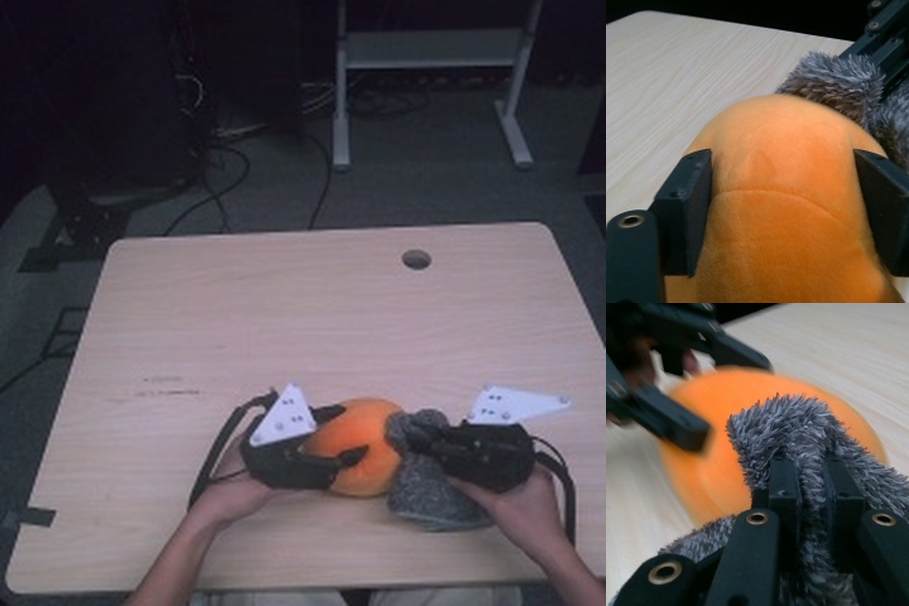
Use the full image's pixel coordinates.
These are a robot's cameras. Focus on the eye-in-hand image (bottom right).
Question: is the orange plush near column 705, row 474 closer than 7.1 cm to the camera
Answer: nope

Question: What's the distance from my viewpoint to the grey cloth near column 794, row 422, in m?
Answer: 0.111 m

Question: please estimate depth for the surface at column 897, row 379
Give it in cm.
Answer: 30.6 cm

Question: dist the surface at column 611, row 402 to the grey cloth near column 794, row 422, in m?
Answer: 0.088 m

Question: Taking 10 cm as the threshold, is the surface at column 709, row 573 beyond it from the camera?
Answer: nope

